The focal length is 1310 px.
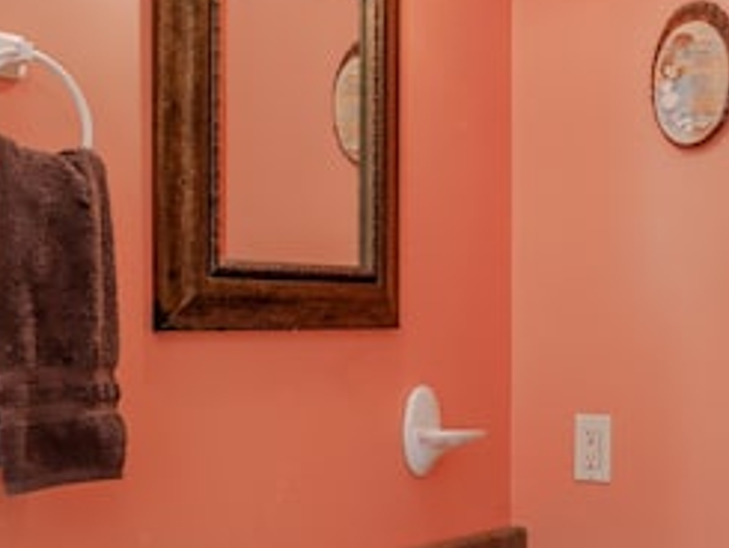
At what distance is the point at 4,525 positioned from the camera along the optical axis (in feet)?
4.90

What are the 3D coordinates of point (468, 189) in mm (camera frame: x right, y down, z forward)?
(176, -142, 2203)

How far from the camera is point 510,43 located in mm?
2300

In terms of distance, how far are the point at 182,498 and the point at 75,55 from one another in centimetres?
55

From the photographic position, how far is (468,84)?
221 centimetres

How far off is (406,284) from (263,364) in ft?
1.11

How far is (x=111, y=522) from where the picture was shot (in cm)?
160

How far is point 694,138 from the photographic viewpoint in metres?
2.08

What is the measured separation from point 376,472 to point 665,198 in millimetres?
651

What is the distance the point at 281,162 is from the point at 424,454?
1.73 ft

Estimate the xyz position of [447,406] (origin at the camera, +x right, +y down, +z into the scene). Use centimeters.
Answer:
(14, 22, 214)

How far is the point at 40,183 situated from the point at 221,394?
16.4 inches

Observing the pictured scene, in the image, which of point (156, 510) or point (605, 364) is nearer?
point (156, 510)

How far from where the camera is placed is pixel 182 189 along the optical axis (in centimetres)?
169

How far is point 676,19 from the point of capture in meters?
2.10

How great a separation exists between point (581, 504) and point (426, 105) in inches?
28.2

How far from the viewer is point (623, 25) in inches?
85.5

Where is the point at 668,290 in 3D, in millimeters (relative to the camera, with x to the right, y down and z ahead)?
(498, 26, 2115)

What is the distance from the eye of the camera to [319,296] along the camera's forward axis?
187cm

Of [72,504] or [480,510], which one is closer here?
[72,504]
